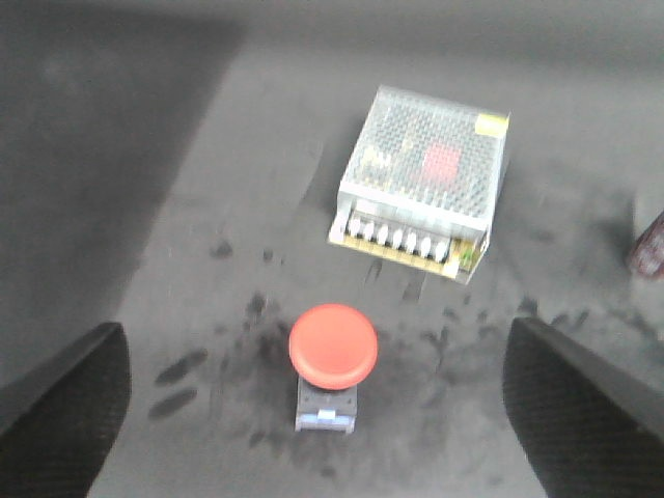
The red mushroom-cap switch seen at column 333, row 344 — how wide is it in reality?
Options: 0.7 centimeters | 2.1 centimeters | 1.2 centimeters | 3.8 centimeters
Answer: 3.8 centimeters
